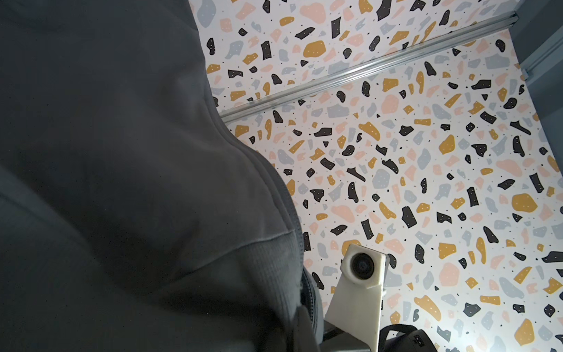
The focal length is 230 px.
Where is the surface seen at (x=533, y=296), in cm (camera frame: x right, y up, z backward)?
(67.3, -30.0, -58.2)

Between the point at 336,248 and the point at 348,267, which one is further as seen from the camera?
the point at 336,248

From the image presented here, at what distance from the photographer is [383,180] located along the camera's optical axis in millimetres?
704

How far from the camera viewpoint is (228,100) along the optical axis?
0.74 meters

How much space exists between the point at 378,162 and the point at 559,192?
505 mm

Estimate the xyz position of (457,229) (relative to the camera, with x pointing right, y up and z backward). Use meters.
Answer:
(0.509, -0.146, -0.651)

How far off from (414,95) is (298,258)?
0.81m

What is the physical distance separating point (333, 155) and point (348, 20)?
1.084 ft

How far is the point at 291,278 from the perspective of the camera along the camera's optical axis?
0.295 feet

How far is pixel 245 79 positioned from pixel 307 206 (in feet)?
1.28

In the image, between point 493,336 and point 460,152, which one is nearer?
point 493,336

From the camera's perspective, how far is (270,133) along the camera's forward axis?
2.544ft

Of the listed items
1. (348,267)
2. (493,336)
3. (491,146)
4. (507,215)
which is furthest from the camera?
(491,146)

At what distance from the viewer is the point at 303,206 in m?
0.71

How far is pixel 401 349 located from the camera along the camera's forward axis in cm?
22.2

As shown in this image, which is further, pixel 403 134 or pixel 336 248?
pixel 403 134

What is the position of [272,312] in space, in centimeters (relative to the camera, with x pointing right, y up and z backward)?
(-0.3, -4.6, -8.2)

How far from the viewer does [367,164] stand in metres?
0.72

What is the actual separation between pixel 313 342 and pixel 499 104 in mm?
952

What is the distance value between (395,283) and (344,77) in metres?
0.60

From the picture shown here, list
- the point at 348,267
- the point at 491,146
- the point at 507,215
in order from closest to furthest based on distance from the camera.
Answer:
1. the point at 348,267
2. the point at 507,215
3. the point at 491,146

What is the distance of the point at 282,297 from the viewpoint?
82mm

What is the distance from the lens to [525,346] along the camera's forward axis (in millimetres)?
552
